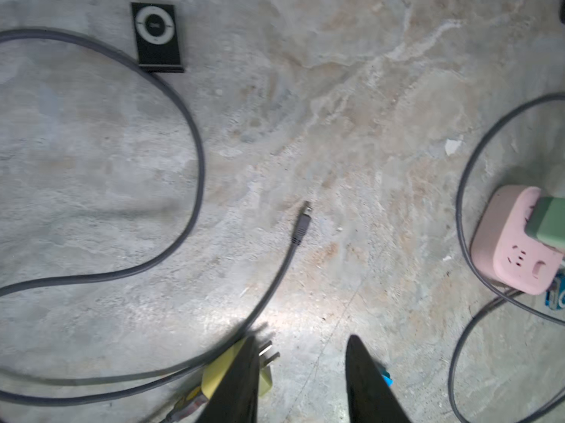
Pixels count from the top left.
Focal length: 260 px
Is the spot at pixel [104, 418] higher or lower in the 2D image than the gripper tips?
lower

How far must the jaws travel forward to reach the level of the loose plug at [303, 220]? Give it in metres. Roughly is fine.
0.13 metres

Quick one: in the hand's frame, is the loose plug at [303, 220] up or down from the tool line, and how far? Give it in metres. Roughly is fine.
down: 0.03 metres

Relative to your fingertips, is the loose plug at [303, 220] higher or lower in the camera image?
higher

